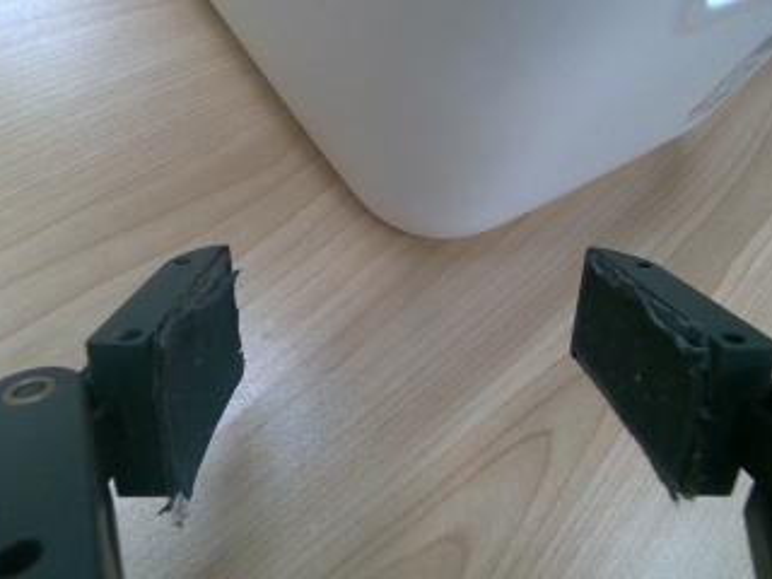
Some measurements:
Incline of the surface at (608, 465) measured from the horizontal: 0 degrees
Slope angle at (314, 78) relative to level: 88 degrees
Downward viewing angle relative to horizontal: 60 degrees
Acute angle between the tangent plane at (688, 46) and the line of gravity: 2 degrees
